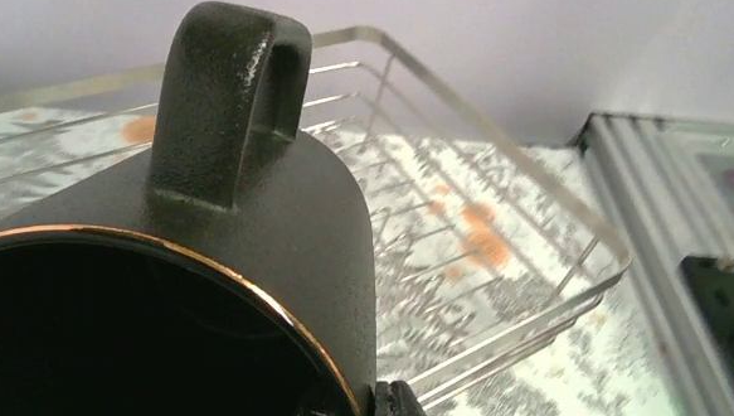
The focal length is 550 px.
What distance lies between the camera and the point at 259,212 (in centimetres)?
9.4

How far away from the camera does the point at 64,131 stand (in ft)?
1.703

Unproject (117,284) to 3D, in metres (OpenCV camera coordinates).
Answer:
(-0.069, 0.021, 0.148)

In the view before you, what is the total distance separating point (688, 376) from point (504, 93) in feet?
1.099

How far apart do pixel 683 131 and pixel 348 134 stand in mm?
372

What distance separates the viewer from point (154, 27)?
55.0cm

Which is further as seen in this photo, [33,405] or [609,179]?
[609,179]

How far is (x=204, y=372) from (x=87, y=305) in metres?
0.039

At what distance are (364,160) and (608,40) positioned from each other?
281 millimetres

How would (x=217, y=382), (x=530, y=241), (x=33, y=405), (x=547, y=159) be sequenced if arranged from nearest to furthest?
1. (x=33, y=405)
2. (x=217, y=382)
3. (x=530, y=241)
4. (x=547, y=159)

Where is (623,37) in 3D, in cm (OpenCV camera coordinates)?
(26.1, -17.3, 56.2)

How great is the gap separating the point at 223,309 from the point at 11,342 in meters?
0.064

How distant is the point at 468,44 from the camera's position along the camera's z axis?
56.7 centimetres

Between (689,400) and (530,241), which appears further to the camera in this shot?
(530,241)

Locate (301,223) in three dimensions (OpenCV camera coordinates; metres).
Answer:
(-0.013, 0.003, 0.105)

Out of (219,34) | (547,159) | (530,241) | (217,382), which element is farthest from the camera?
(547,159)

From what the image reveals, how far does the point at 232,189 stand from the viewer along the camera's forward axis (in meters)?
0.086

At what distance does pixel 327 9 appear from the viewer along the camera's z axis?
1.774 ft

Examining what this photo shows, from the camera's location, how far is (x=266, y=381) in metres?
0.163

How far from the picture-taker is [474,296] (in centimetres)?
42.5

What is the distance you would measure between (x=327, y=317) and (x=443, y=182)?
17.40 inches

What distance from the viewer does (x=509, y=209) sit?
19.70 inches

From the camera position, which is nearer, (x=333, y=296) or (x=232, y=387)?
(x=333, y=296)
